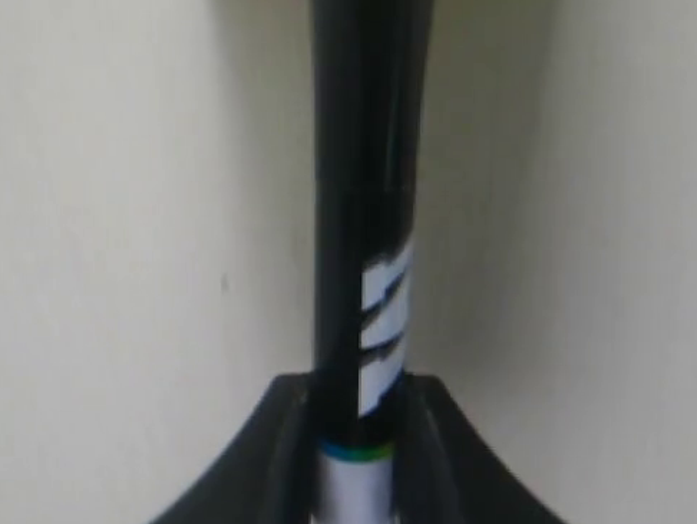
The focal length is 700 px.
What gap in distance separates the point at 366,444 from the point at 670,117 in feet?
0.244

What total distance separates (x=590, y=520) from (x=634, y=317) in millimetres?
47

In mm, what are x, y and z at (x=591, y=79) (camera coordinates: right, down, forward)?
(41, -31, 119)

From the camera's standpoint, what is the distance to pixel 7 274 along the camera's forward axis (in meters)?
0.153

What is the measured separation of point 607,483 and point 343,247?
9.0 centimetres

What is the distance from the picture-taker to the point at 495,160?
126 mm

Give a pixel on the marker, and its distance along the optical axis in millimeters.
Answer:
(362, 201), 88 millimeters

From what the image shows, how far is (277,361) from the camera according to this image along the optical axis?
0.149 meters

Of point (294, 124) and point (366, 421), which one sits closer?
point (366, 421)

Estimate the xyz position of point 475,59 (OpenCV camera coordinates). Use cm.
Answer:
(2.2, -3.5, 12.0)

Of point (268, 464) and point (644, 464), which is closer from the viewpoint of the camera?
point (268, 464)

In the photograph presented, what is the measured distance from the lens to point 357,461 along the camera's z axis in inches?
4.10

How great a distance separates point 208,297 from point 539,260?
6.7 centimetres

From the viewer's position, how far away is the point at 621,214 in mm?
126

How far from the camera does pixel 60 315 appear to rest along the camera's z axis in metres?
0.154

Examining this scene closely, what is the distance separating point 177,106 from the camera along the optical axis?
0.435 ft

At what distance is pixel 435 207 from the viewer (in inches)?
5.17

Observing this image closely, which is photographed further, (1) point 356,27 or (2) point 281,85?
(2) point 281,85
